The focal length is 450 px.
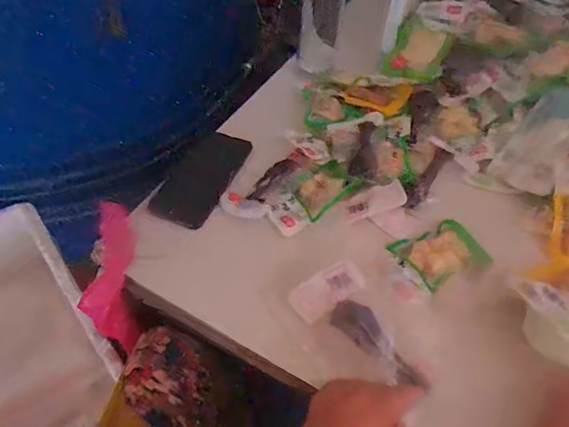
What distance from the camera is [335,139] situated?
62.1cm

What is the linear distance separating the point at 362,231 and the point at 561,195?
0.243 meters

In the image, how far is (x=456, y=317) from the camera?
46.9cm

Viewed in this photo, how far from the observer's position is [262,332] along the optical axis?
46.4cm

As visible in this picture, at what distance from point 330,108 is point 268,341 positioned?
0.383 metres

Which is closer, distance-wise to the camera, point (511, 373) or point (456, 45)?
point (511, 373)

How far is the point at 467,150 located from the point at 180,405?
1.578 ft

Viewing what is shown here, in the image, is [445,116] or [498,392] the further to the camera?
[445,116]

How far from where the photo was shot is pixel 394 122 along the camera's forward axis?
650 mm

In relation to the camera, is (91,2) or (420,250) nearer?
(420,250)

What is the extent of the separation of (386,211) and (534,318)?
0.190m

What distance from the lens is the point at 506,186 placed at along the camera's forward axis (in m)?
0.588

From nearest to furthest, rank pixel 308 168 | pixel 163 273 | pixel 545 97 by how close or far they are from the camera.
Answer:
1. pixel 163 273
2. pixel 308 168
3. pixel 545 97

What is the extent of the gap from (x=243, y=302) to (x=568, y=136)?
0.468 meters

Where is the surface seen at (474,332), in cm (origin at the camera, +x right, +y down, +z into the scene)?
(18.8, 11.8, 45.7)

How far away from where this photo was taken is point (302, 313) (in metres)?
0.465

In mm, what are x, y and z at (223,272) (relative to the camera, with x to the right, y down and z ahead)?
(-69, 67, 505)

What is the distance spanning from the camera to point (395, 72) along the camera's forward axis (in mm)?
693

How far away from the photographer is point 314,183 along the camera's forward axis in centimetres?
57.0

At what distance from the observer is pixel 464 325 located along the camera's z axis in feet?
1.520

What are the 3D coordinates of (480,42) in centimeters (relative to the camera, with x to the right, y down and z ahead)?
(29.5, -25.7, 69.6)

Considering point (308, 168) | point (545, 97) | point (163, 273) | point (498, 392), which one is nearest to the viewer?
point (498, 392)

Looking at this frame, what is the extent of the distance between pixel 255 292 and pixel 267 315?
0.030 metres
